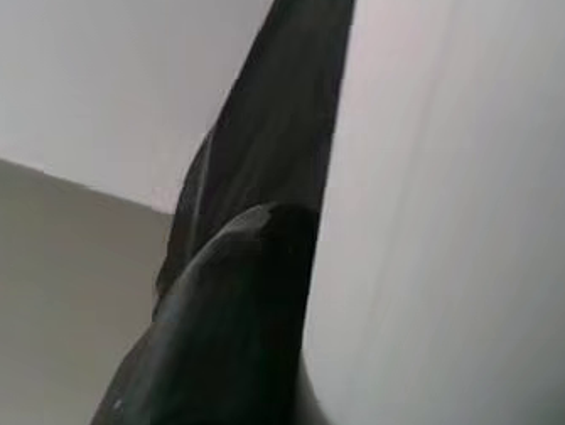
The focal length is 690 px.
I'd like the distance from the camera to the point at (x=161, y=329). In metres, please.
~0.060 m
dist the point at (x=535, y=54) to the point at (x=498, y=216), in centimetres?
~1.3 cm
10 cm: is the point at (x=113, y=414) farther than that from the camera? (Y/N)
N
